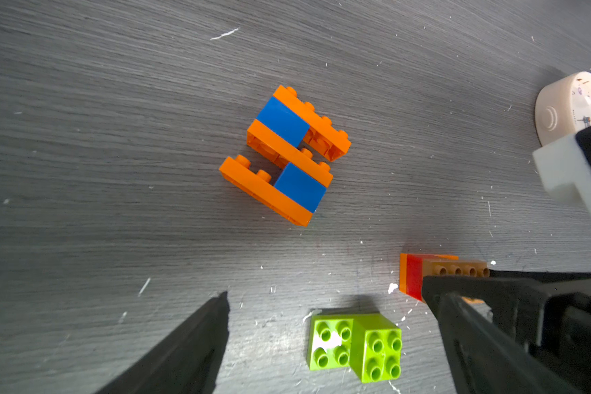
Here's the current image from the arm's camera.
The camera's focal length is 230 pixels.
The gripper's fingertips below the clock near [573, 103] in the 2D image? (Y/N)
Y
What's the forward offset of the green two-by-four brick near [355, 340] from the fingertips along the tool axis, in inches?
1.6 inches
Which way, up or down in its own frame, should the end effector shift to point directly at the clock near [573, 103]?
up
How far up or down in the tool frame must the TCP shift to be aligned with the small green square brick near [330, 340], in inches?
down by 3.5 inches
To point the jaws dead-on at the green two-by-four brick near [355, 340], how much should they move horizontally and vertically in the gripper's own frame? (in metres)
right by 0.020 metres / down by 0.089 metres
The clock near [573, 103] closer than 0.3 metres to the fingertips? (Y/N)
N
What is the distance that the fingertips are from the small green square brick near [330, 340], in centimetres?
9.7 centimetres
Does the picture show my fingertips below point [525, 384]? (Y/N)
N
